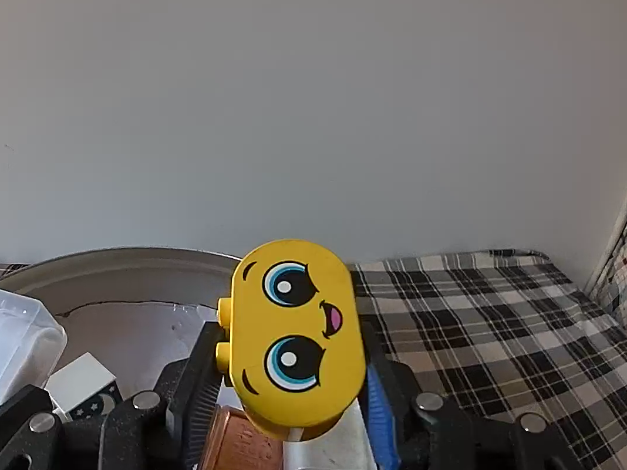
Question: How far from the camera would you say the yellow face block at <292, 357> is?
Answer: around 9.5 centimeters

Question: How wide does the hand have to open to take the yellow face block at <292, 357>?
Answer: around 4.1 centimeters

